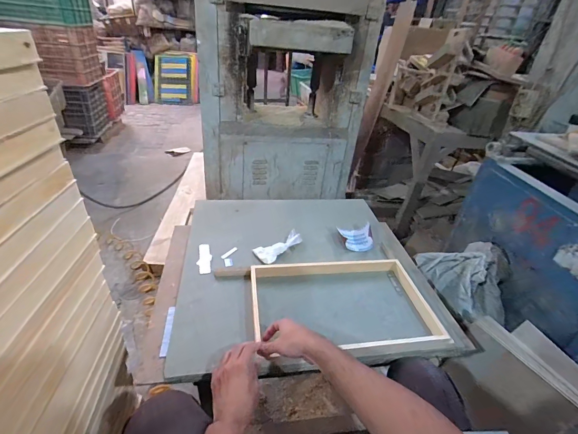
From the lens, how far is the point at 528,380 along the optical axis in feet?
2.377

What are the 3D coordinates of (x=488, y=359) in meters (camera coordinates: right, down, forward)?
(0.509, 0.364, 0.787)

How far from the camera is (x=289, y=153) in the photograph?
1599 millimetres

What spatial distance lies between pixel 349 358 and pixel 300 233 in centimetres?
51.8

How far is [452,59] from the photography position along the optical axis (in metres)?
1.269

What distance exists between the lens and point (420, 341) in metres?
0.609

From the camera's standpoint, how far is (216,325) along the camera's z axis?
645 millimetres

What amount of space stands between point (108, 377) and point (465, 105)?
150.4 centimetres

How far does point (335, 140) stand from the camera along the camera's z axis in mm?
1614

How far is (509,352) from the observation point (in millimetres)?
758

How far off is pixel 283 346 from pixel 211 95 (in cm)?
123.2

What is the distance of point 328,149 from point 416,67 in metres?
0.627

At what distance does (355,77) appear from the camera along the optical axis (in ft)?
4.870

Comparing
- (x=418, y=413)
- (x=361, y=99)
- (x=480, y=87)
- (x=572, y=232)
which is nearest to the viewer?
(x=418, y=413)

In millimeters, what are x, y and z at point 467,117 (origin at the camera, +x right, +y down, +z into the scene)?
(776, -434, 1340)

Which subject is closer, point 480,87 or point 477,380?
point 477,380

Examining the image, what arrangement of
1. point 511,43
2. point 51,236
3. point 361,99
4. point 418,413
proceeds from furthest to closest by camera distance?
point 361,99 → point 511,43 → point 51,236 → point 418,413

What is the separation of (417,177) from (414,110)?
1.085ft

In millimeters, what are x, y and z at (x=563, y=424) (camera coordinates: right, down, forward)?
(614, 464, 688)

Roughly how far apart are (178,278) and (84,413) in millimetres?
297

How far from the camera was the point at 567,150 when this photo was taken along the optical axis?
32.78 inches

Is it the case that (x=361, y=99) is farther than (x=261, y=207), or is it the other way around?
(x=361, y=99)
